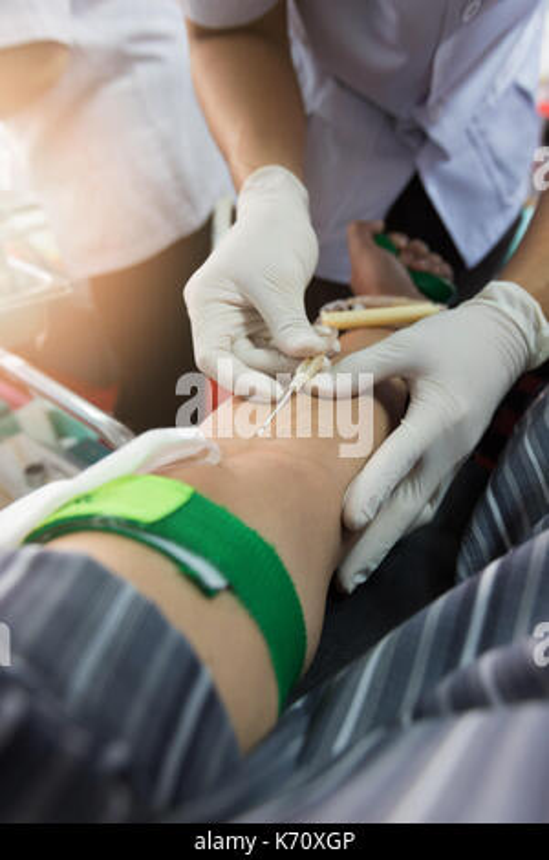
> Across, is the white latex glove at x=258, y=290 bigger than 120 mm? True or false?
False
